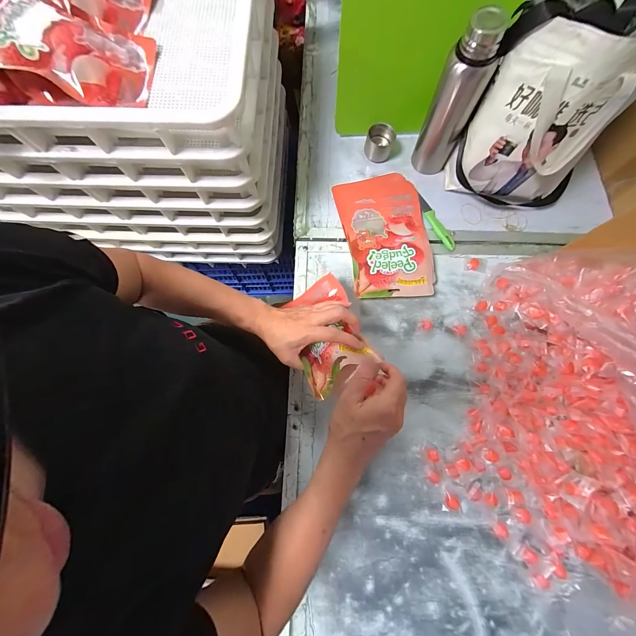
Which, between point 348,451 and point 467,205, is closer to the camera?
point 348,451

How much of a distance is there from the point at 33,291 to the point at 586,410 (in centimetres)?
70.8

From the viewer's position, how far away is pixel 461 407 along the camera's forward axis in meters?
0.497

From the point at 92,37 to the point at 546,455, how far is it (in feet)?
3.066

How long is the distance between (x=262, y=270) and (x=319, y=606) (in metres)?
0.870

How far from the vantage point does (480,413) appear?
47.9 cm

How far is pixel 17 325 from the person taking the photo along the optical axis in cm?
18.5

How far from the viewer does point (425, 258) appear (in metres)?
0.541

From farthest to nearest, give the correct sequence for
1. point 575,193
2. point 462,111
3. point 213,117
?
point 575,193
point 462,111
point 213,117

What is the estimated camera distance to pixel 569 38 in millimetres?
356

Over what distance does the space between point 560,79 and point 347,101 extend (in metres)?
0.377

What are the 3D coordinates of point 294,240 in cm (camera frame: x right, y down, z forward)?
(-5.1, -17.0, 59.4)

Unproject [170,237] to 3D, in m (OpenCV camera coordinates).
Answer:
(-0.358, -0.196, 0.658)

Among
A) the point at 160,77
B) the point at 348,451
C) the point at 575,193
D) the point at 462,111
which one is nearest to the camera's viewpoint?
the point at 348,451

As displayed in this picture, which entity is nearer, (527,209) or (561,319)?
(561,319)

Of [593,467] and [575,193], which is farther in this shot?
[575,193]

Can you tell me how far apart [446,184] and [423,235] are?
14.5 centimetres

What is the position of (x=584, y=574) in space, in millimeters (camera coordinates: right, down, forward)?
(409, 393, 416)

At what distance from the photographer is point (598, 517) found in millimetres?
407

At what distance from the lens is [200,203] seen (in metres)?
0.529

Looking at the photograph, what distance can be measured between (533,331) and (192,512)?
621mm

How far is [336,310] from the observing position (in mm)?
401

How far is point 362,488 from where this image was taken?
46.5cm
